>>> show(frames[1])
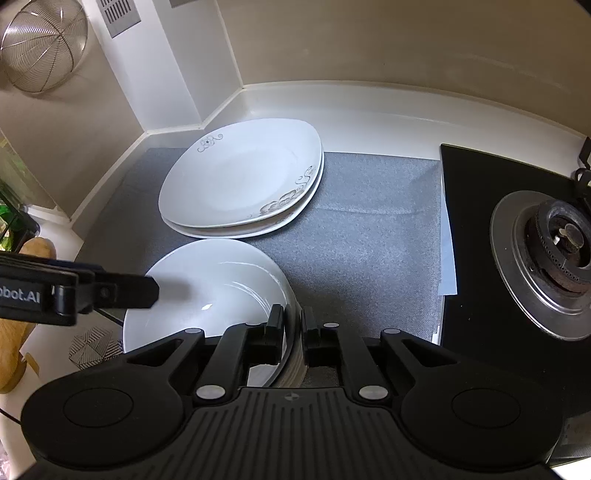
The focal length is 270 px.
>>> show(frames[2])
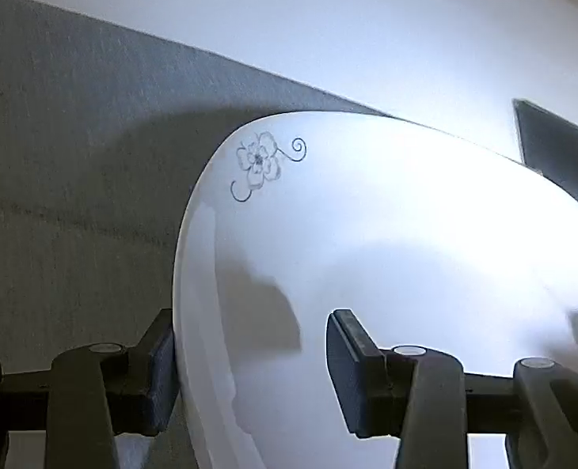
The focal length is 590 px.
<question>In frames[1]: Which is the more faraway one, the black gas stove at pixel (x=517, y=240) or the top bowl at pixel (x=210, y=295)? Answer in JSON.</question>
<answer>{"result": "black gas stove"}</answer>
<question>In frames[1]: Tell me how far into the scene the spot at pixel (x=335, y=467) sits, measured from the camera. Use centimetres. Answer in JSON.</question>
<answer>{"result_cm": 3.6}</answer>
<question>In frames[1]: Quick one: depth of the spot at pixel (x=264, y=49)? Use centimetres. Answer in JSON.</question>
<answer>{"result_cm": 38.6}</answer>
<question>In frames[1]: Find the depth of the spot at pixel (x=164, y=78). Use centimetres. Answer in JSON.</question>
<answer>{"result_cm": 33.3}</answer>
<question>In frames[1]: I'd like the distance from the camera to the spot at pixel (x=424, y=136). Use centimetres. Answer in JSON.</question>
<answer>{"result_cm": 36.5}</answer>
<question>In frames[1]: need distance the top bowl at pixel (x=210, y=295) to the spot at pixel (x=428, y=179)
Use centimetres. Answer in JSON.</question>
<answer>{"result_cm": 26.8}</answer>
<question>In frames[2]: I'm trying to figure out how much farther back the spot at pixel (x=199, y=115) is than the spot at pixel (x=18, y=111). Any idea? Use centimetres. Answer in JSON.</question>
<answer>{"result_cm": 3.8}</answer>
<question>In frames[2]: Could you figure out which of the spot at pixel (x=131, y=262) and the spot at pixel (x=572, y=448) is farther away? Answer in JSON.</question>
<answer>{"result": "spot at pixel (x=131, y=262)"}</answer>
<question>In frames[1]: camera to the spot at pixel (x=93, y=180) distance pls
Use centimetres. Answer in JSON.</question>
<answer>{"result_cm": 37.3}</answer>
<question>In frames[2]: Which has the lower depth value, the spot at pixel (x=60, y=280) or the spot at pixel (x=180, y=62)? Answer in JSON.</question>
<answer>{"result": "spot at pixel (x=60, y=280)"}</answer>
